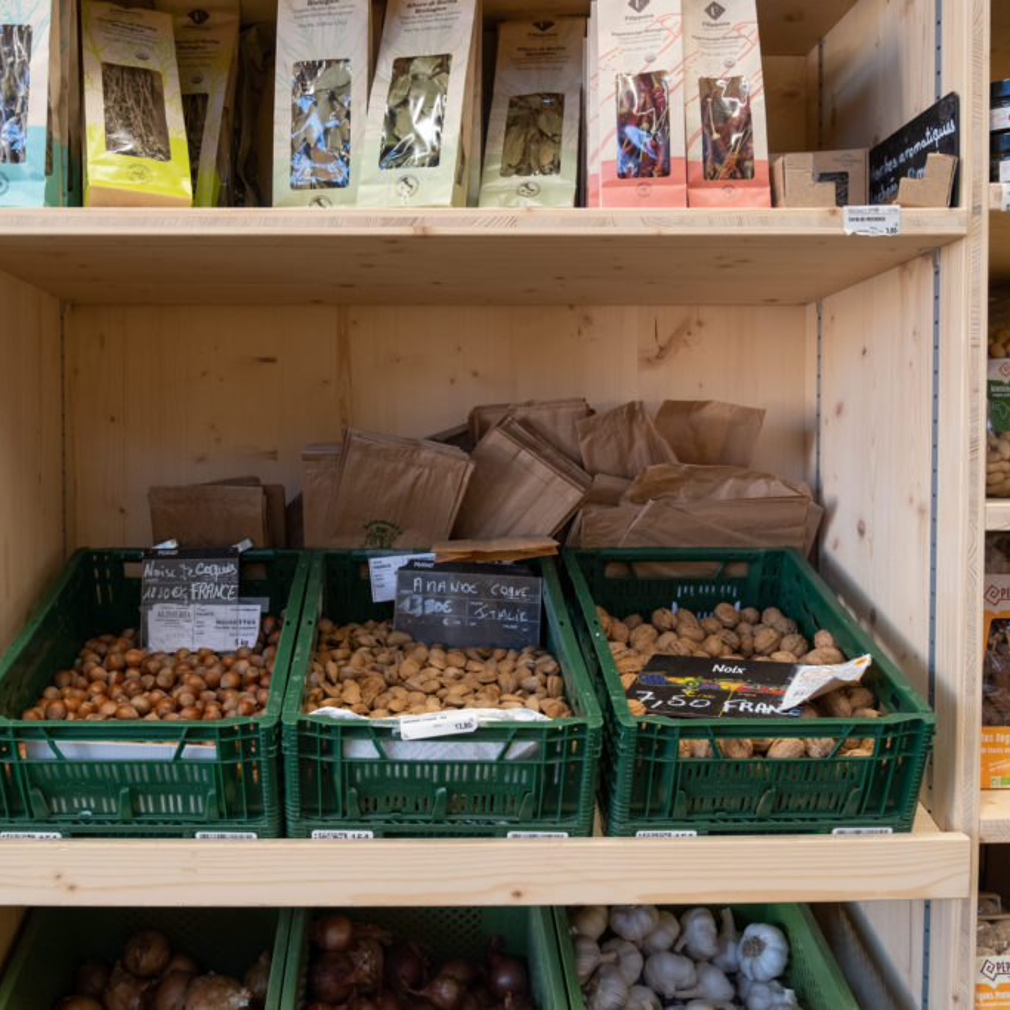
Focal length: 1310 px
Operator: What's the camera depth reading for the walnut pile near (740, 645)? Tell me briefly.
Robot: Somewhere near 1.84 meters.
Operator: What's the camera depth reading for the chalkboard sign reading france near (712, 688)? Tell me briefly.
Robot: Somewhere near 1.63 meters.
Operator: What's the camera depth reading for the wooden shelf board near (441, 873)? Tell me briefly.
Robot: Somewhere near 1.56 meters.
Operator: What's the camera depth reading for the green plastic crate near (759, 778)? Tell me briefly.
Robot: Somewhere near 1.55 meters.
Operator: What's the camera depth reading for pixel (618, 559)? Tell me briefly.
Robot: Somewhere near 1.93 meters.
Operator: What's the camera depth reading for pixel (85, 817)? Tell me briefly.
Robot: Somewhere near 1.57 meters.
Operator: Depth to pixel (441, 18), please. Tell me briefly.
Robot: About 1.71 meters.
